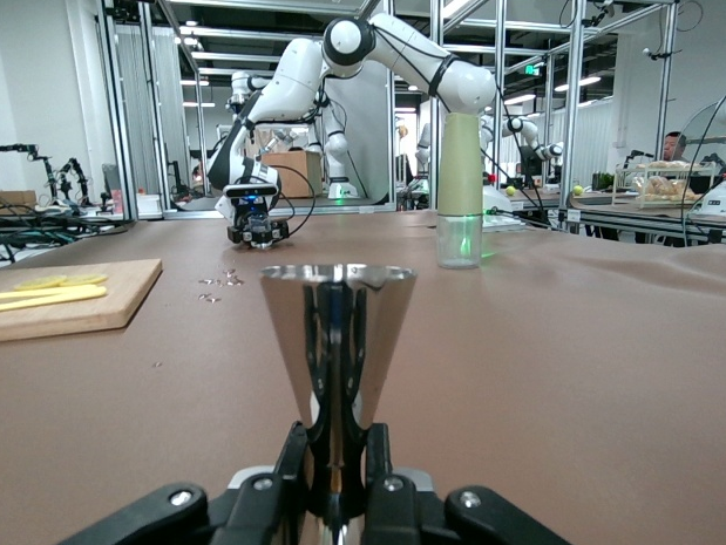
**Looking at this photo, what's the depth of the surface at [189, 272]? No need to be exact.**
roughly 74cm

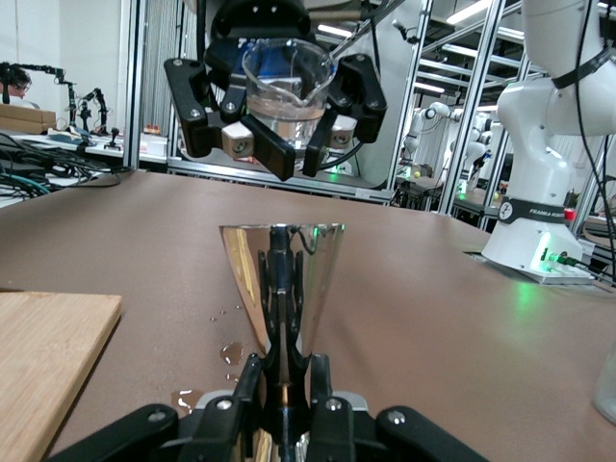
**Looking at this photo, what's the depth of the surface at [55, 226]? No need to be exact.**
roughly 58cm

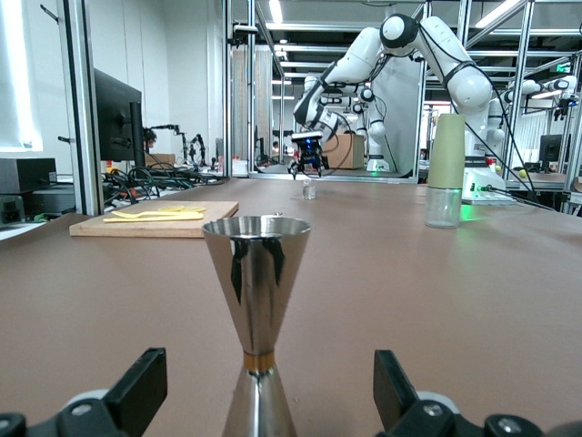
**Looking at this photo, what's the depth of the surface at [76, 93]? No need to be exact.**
roughly 69cm

